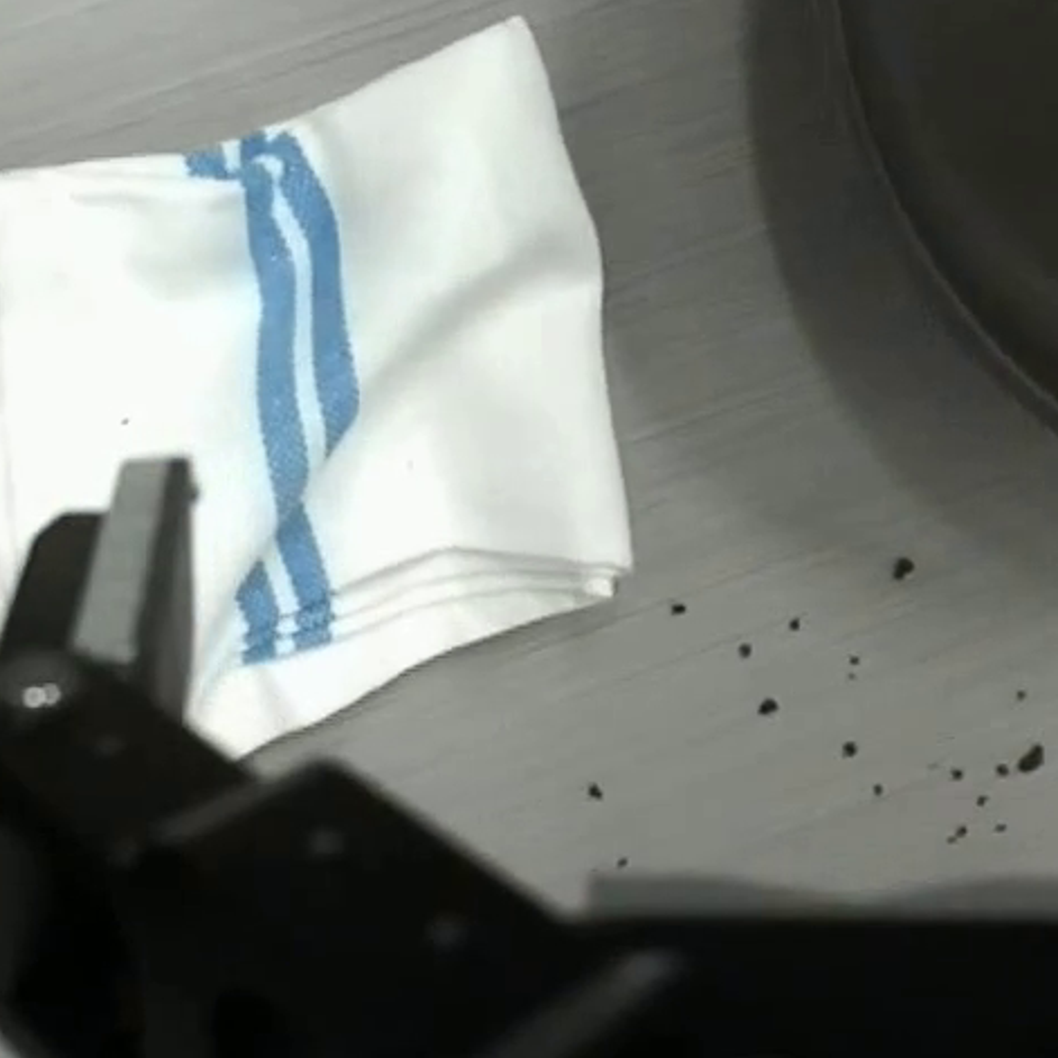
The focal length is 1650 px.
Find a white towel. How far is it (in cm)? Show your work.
Position in the image: (290, 306)
Endpoints: (215, 149), (366, 693)
Size in pixels = sqrt((366 - 215)^2 + (693 - 149)^2) = 565 px
True size: about 14.2 cm
Depth = focal length * true size / size in pixels = 1650 * 14.2 / 565 = 41.5 cm
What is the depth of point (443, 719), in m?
0.437
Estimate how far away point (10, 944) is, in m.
0.115
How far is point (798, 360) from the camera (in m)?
0.438
